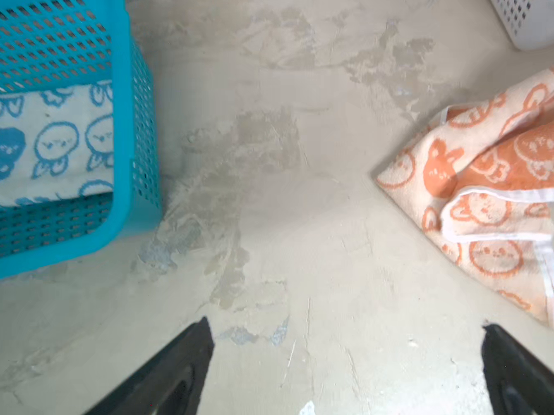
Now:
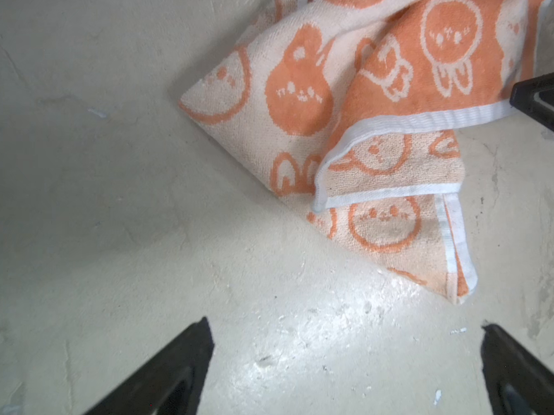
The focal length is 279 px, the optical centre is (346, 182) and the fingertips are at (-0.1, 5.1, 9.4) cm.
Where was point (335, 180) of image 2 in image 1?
[459, 226]
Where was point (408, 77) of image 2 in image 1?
[506, 170]
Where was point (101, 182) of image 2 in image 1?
[334, 215]
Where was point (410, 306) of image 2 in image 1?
[519, 327]
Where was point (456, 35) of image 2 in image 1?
[549, 142]
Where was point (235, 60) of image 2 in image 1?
[407, 157]
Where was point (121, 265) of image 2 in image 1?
[338, 261]
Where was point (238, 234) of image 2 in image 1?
[399, 253]
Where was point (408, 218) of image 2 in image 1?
[513, 257]
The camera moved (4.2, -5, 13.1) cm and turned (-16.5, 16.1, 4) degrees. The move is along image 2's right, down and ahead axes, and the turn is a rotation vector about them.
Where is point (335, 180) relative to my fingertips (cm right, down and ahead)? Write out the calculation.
Same point in image 1: (459, 226)
Lens distortion: small, but non-square pixels can throw off triangulation
Estimated depth ≈ 18.6 cm
Right of the camera = (x - centre x) * depth / focal length = (335 - 346) * 18.6 / 279 = -0.7 cm
Down from the camera = (y - centre y) * depth / focal length = (180 - 182) * 18.6 / 279 = -0.1 cm
Offset = (right, down, depth) - fingertips = (-0.7, -0.1, 18.6) - (-0.1, 5.1, 9.4) = (-0.6, -5.2, 9.2) cm
Is that point where the fingertips would close? no
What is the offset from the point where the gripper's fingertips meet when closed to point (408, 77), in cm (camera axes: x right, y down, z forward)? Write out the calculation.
Same point in image 1: (506, 170)
Lens distortion: small, but non-square pixels can throw off triangulation
Estimated depth ≈ 19.5 cm
Right of the camera ≈ 4.4 cm
Down from the camera ≈ -6.9 cm
Offset = (right, down, depth) - fingertips = (4.4, -6.9, 19.5) - (-0.1, 5.1, 9.4) = (4.5, -12.0, 10.1) cm
Is that point where the fingertips would close? no
